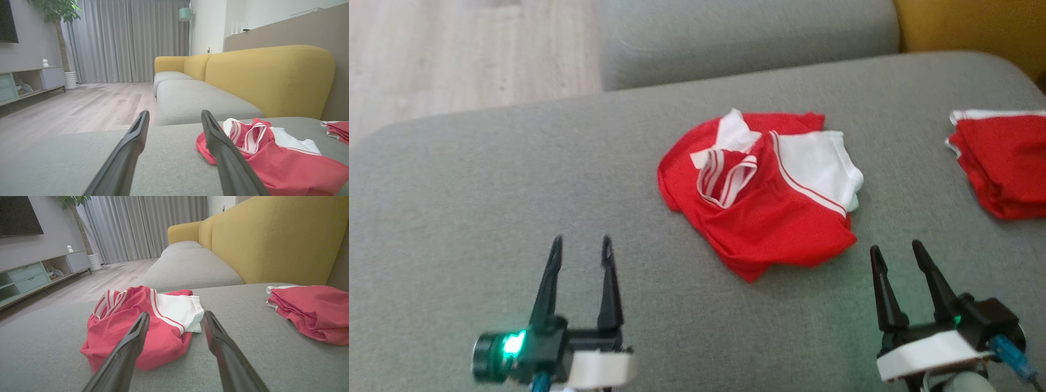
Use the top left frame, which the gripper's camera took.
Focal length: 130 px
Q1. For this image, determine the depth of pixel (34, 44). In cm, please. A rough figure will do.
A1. Roughly 210 cm from the viewpoint.

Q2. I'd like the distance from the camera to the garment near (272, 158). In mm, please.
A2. Its depth is about 231 mm.

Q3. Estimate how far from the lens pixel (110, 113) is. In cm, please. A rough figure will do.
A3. The camera is 151 cm from pixel (110, 113).

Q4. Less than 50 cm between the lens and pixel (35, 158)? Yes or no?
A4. yes

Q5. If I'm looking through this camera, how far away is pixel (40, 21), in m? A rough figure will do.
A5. Around 2.21 m.

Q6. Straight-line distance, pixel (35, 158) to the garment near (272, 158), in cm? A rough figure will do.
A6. That's roughly 52 cm.

